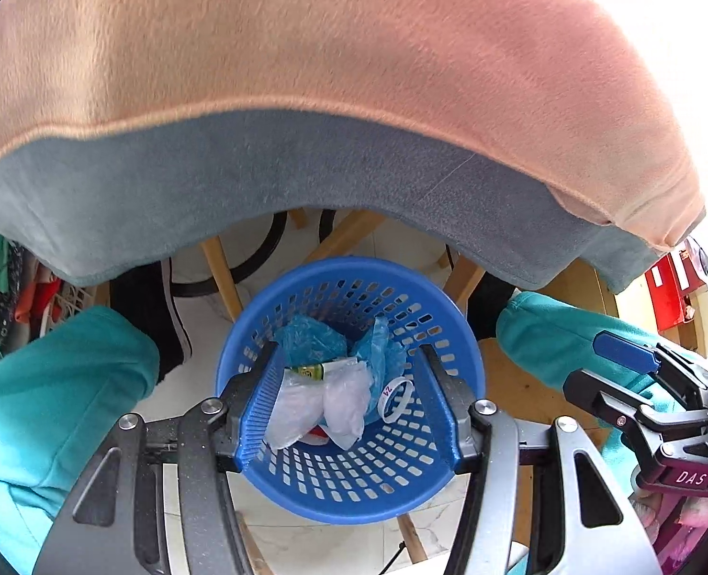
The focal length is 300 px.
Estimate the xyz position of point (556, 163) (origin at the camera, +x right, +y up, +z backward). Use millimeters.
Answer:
(113, 67, -125)

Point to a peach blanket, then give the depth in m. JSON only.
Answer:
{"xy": [345, 43], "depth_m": 0.071}

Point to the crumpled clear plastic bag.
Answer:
(320, 403)

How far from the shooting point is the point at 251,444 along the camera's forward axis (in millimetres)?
74

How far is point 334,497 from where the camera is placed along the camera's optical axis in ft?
0.77

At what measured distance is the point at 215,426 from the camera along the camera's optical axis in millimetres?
69

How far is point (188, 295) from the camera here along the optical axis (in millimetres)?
421

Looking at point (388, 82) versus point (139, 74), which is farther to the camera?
point (388, 82)

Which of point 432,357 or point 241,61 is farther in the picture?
point 432,357

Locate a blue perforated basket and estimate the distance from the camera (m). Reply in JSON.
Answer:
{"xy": [350, 476], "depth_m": 0.297}

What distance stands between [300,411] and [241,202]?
21.5 centimetres

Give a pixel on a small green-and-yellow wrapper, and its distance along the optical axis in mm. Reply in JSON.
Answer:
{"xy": [309, 373], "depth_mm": 311}

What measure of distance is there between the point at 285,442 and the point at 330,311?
6.63 inches

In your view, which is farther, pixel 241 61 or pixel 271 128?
pixel 271 128

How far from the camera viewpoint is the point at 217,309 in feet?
1.93

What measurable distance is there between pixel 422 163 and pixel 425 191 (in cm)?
3.0

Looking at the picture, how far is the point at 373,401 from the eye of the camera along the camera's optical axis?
353mm

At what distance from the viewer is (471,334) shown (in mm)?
280

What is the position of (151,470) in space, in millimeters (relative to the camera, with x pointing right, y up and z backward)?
(-55, -52, -55)

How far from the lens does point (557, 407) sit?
49.7cm

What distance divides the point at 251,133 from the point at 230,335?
6.26 inches
